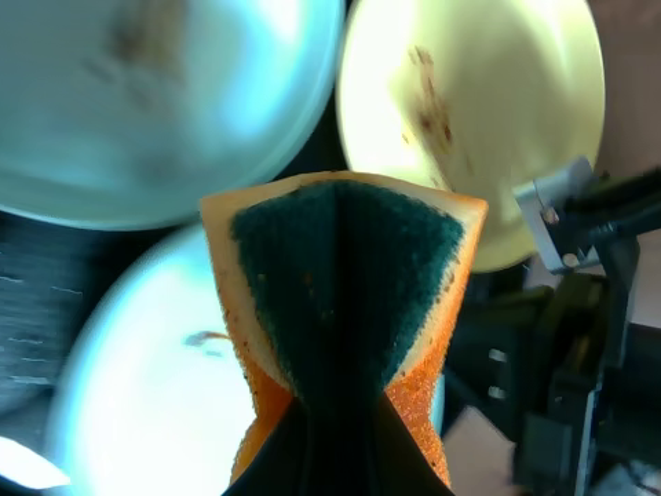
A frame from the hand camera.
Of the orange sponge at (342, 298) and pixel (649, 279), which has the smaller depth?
The closer one is the orange sponge at (342, 298).
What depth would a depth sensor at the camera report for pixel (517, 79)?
Pixel (517, 79) sits about 274 mm away.
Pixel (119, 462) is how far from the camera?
Approximately 171 mm.
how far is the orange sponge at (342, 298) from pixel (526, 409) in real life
Approximately 153 mm.
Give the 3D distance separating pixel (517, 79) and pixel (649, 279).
~311 mm
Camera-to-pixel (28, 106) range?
Pixel (28, 106) sits about 157 mm away.
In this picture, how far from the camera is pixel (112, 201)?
Roughly 168 mm from the viewpoint.
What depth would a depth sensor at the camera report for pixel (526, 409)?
194 mm, roughly.
